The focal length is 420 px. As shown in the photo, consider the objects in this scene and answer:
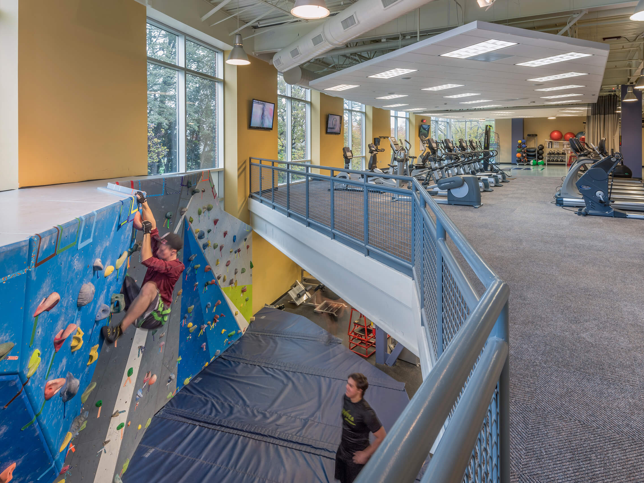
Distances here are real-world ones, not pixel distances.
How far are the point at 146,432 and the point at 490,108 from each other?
15482 mm

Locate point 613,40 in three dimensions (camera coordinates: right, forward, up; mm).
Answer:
(6745, 9646, 4666)

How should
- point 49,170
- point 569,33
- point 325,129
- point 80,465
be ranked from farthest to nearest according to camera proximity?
1. point 325,129
2. point 569,33
3. point 49,170
4. point 80,465

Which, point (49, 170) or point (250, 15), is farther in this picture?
point (250, 15)

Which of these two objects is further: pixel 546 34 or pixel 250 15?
pixel 250 15

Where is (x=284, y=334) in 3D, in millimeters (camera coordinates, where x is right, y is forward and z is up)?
(-763, 8591, -1895)

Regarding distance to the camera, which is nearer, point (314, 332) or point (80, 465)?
point (80, 465)

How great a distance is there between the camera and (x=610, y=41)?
9809mm

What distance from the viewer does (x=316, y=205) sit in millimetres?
6819

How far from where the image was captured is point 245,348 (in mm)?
7938

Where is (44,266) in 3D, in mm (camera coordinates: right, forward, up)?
(-1551, 2380, -142)

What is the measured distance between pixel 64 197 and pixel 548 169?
20615mm

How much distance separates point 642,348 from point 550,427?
3.59 ft

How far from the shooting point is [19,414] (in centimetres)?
248

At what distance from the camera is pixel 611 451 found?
1607 mm

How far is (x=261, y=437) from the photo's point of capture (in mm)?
5521

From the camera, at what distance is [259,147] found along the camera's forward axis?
995 cm

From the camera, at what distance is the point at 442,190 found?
937 cm

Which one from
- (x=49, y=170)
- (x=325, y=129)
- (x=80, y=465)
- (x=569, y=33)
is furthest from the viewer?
(x=325, y=129)

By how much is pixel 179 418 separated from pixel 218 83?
656 cm

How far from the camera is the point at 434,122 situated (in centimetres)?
2326

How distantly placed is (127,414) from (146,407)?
58 centimetres

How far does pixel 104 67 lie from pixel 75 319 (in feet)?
14.1
